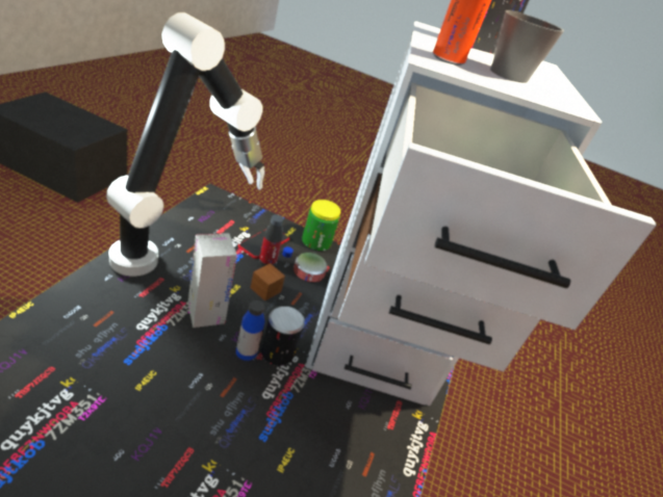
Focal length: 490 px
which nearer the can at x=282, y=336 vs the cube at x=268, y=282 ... can
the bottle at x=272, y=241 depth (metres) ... 1.217
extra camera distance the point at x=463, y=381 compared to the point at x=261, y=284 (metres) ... 1.089
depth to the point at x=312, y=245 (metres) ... 1.366
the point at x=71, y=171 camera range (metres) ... 2.444
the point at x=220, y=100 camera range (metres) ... 1.060
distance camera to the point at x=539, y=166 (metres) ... 0.765
